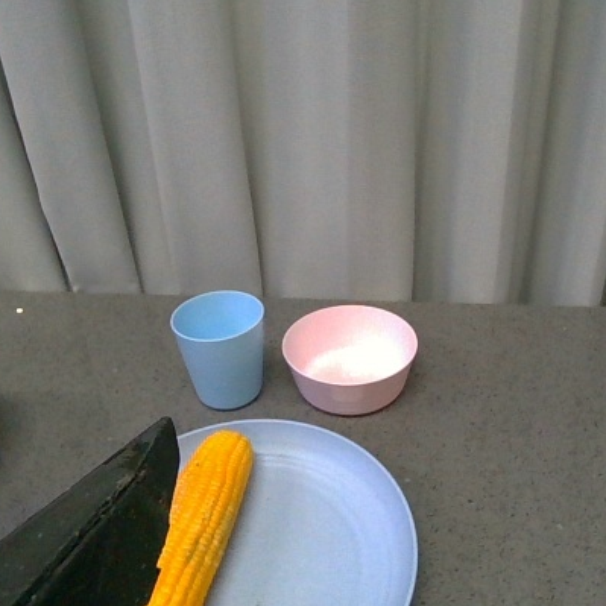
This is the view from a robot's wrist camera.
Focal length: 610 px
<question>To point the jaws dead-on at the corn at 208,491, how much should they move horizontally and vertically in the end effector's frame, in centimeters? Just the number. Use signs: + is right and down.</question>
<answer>(-11.1, 23.5)</answer>
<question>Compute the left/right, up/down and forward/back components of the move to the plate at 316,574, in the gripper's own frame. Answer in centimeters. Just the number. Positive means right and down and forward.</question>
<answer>(-4.0, 27.5, 16.8)</answer>
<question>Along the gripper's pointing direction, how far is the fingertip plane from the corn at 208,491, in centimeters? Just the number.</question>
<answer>19.9</answer>
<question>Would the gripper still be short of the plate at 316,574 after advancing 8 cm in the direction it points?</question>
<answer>Yes.</answer>
